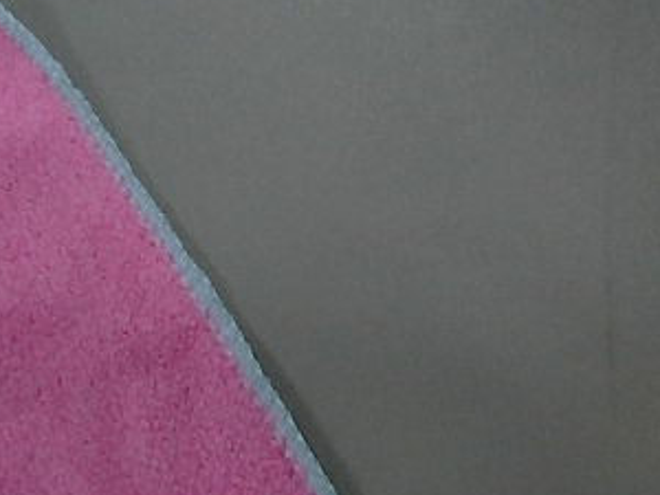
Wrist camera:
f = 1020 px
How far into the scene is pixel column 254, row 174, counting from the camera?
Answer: 24.5 cm
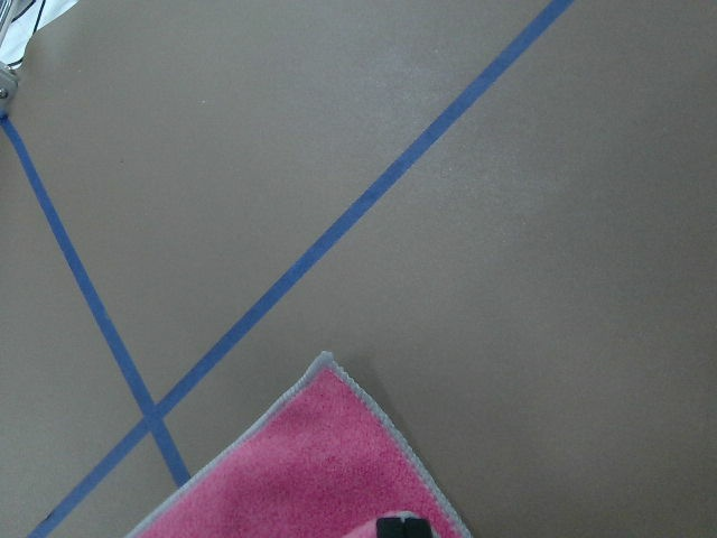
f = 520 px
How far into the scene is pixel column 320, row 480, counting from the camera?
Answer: 25.1 cm
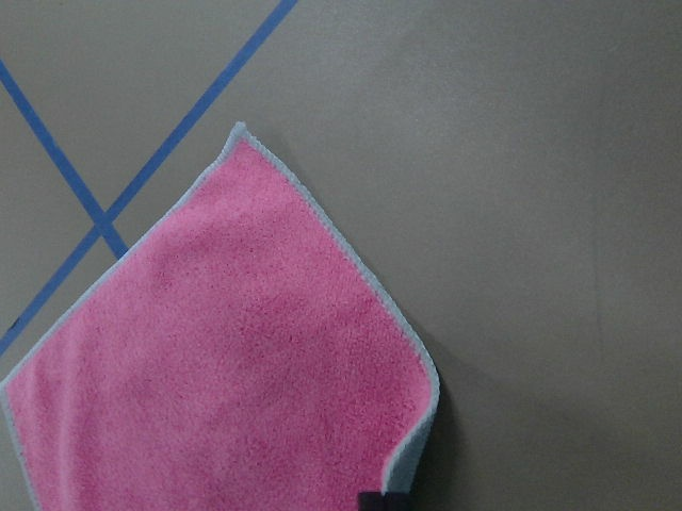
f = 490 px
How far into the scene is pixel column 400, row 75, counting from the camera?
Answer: 25.0 cm
